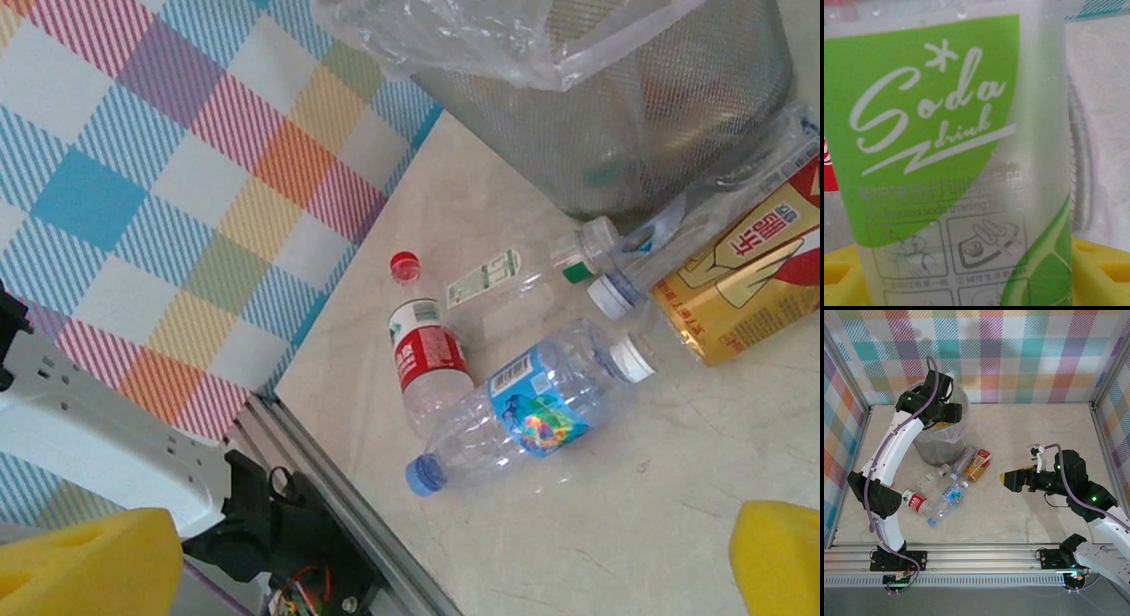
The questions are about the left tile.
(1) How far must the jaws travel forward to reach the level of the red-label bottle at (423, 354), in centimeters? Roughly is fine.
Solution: Around 35 cm forward.
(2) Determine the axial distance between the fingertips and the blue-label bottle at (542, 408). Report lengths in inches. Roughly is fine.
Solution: Around 9 in forward.
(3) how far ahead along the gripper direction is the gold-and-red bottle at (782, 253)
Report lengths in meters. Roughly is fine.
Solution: 0.22 m or so.
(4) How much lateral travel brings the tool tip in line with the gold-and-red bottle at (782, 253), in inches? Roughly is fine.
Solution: Just about 7 in right.
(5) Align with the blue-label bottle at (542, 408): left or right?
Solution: Easy: right.
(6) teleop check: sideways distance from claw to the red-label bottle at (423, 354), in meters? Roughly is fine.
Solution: 0.02 m left, roughly.
